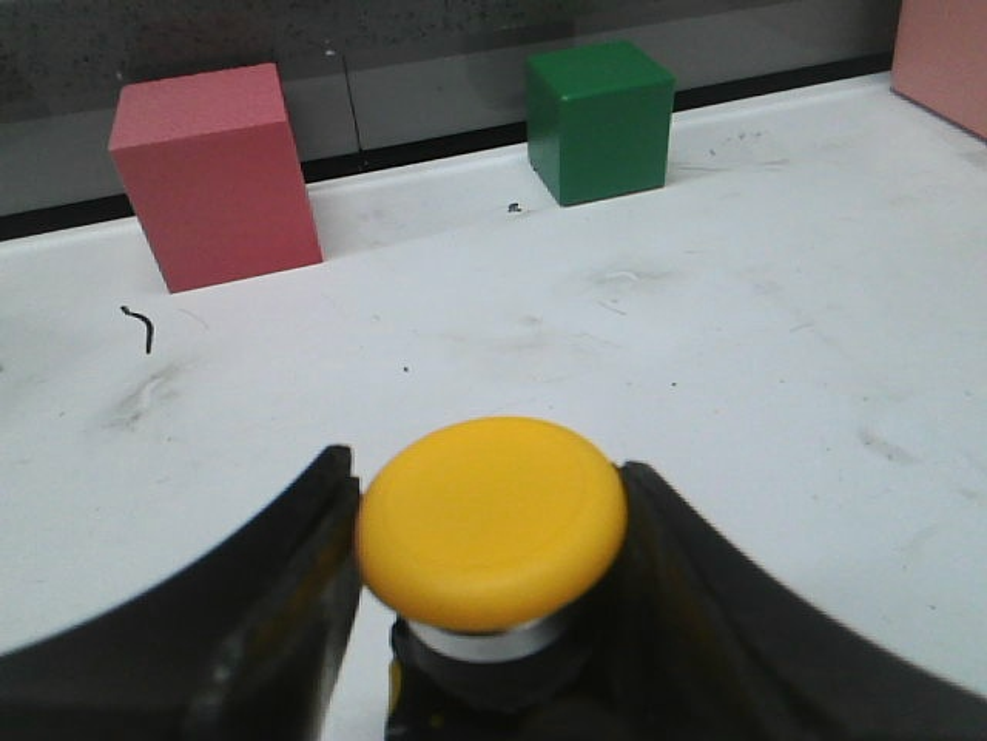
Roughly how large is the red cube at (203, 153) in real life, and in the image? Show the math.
Physical size ≈ 8.1 cm
Opposite edges: (186, 76), (233, 279)
Size in pixels = √((233 − 186)² + (279 − 76)²) = 208 px
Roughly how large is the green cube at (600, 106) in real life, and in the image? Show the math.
Physical size ≈ 6.6 cm
Opposite edges: (599, 45), (603, 198)
Size in pixels = √((603 − 599)² + (198 − 45)²) = 153 px
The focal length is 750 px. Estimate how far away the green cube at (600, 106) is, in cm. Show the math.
Depth = focal length × physical size ÷ size in pixels = 750 × 6.6 ÷ 153 = 32.4 cm
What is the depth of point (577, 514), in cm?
9.8
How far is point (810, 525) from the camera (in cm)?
18.9
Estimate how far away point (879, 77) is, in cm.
40.0
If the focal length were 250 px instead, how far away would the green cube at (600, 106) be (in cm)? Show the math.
Depth = focal length × physical size ÷ size in pixels = 250 × 6.6 ÷ 153 = 10.8 cm
